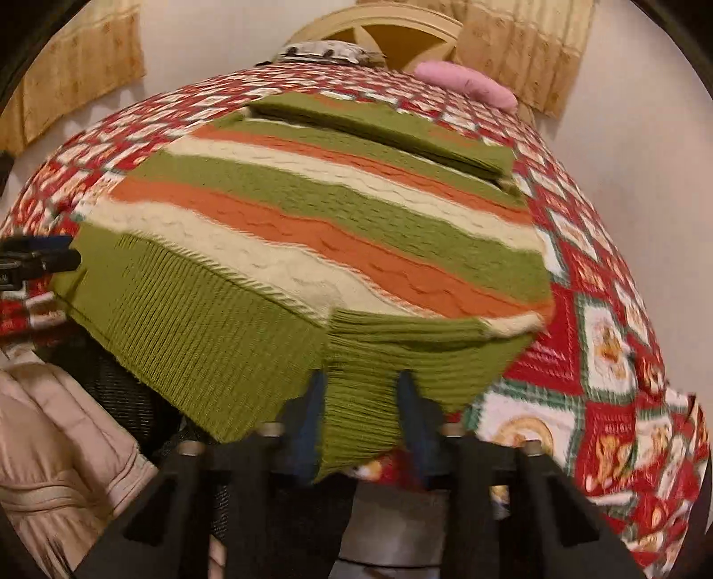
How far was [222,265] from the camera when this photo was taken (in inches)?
5.82

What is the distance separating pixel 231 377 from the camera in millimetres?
116

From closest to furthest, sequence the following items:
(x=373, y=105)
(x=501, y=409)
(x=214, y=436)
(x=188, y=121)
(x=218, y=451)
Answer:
(x=218, y=451), (x=214, y=436), (x=501, y=409), (x=188, y=121), (x=373, y=105)

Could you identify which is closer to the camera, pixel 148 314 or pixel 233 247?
pixel 148 314

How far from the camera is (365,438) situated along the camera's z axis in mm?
107

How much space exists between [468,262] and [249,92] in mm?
662

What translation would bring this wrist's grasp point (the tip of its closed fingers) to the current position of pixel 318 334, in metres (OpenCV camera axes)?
(-0.021, -0.023, 0.003)

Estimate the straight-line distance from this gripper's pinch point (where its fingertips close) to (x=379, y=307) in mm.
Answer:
40

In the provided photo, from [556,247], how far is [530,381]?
0.553 feet

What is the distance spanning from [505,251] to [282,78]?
0.896m

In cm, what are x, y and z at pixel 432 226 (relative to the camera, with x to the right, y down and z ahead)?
(5.4, -5.9, 19.3)

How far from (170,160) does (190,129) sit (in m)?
0.147

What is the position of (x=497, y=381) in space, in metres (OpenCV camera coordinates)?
(0.076, 0.041, 0.133)

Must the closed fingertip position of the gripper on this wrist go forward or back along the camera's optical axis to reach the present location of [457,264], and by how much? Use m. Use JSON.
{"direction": "forward", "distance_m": 0.044}

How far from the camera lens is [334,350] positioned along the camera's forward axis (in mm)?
128

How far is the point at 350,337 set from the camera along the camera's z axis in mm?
132

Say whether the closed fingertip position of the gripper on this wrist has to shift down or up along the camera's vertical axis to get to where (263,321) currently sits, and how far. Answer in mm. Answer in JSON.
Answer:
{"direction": "up", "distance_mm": 29}

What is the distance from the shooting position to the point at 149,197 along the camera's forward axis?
17.9 centimetres

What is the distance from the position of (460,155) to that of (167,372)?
338 mm

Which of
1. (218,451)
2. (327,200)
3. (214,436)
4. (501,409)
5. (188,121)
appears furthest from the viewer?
(188,121)

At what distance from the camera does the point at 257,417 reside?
109 mm

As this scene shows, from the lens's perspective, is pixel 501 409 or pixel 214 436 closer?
pixel 214 436

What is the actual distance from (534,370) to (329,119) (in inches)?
13.50

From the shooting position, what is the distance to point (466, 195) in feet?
0.760

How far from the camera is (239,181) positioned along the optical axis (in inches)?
7.75

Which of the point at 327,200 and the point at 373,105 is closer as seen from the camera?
the point at 327,200

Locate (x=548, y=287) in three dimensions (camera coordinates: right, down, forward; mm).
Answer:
(139, -14, 168)
